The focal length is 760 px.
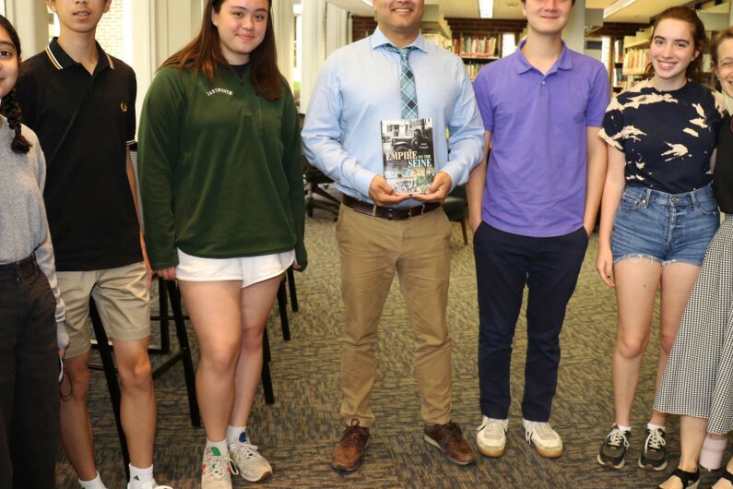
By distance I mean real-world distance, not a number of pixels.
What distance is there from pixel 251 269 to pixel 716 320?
55.9 inches

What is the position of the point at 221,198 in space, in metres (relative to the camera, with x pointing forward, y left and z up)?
(2.13, 0.41, 0.13)

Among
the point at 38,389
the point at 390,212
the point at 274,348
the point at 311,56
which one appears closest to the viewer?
the point at 38,389

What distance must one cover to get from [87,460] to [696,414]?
1.82m

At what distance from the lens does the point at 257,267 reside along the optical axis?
2245 millimetres

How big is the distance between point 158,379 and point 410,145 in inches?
69.4

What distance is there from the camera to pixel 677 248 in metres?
2.40

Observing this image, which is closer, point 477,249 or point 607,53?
point 477,249

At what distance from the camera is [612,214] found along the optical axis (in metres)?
2.48

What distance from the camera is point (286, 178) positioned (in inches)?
90.8

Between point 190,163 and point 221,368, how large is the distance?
611 millimetres

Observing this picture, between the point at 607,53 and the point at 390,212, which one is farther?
the point at 607,53

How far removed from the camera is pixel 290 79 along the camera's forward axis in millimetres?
12232

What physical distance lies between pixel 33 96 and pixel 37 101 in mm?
13

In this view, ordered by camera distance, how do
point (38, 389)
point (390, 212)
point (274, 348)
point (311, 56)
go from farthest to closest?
1. point (311, 56)
2. point (274, 348)
3. point (390, 212)
4. point (38, 389)

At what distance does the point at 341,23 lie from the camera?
13.8 meters

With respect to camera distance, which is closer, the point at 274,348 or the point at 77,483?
the point at 77,483

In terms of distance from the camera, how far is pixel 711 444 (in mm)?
2550

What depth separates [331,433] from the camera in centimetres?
287

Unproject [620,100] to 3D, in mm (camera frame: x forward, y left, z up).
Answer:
(2412, -812, 461)

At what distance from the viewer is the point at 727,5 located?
30.0 feet

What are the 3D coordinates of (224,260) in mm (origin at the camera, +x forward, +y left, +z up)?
(2180, 409, -46)

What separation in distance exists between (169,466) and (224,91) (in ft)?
4.27
